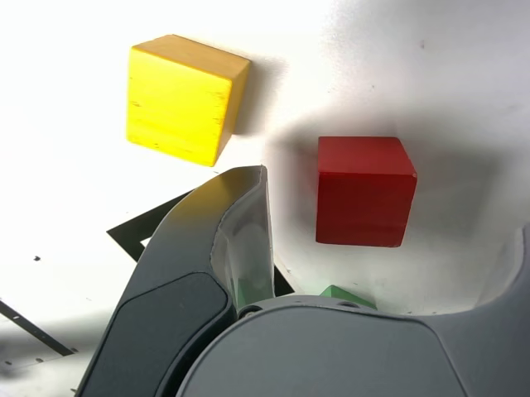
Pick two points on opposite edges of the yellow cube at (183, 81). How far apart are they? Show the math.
True size ≈ 5.1 cm
Edges: (162, 151), (196, 43)
Size in pixels = sqrt((196 - 162)^2 + (151 - 43)^2) = 113 px
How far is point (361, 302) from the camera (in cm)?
23.2
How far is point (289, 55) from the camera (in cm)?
14.9
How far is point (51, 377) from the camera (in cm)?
38.7
